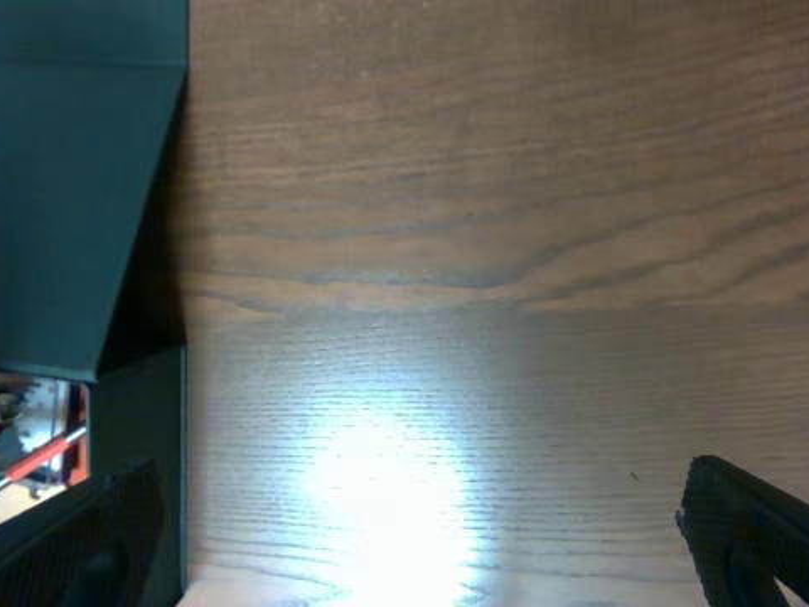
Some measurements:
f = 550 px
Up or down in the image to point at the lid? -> up
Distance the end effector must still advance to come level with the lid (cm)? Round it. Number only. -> 26
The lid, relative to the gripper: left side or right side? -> left
